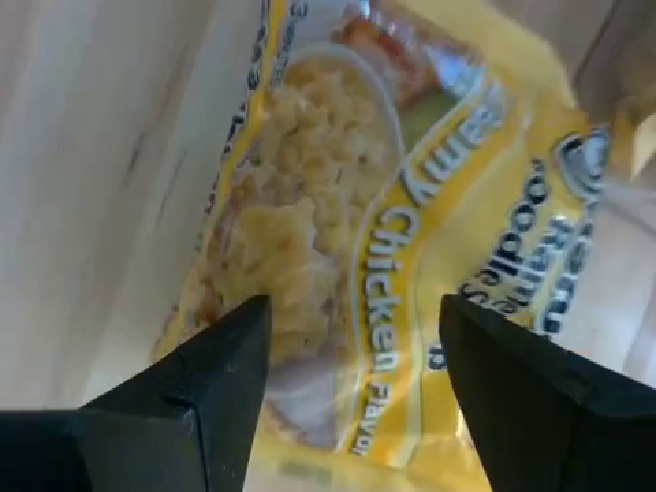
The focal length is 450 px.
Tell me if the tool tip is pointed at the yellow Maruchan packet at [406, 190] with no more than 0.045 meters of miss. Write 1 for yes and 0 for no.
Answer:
1
